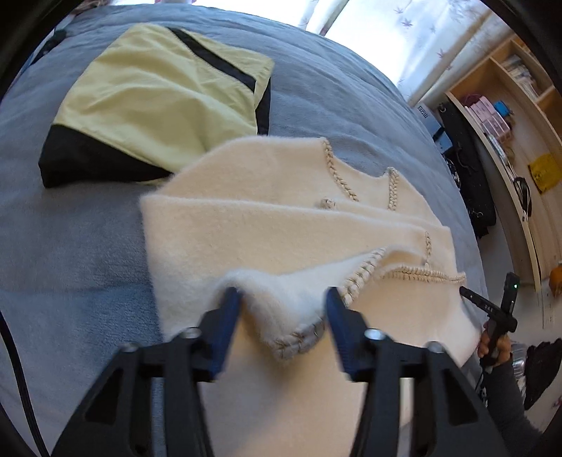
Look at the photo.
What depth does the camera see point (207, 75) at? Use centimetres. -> 22.1 cm
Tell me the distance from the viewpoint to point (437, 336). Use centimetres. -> 26.5 cm
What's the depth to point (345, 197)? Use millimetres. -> 276 mm
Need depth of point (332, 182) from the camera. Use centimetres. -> 27.5 cm
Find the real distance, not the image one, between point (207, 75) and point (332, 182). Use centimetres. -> 23.2 cm
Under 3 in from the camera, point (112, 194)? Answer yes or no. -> no
